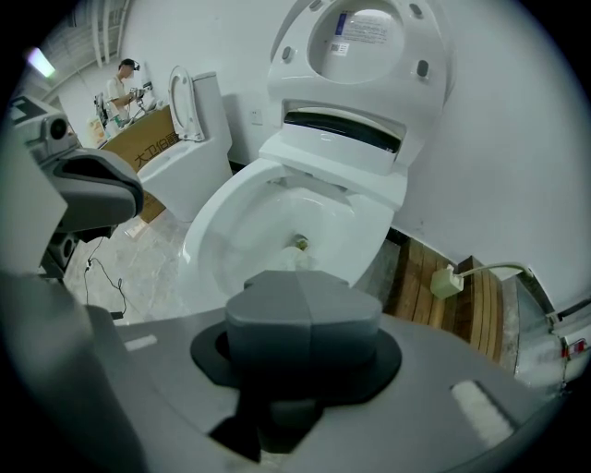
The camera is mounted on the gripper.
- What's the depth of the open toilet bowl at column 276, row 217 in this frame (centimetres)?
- 45 centimetres, roughly.
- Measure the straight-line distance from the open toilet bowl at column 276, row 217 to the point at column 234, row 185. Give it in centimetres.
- They're about 17 centimetres apart.
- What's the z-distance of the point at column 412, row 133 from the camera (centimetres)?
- 19 centimetres or so.
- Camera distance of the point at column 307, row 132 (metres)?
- Looks like 0.29 metres.
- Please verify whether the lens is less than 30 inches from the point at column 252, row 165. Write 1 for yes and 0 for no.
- 1
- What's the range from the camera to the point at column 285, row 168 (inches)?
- Somewhere near 15 inches.
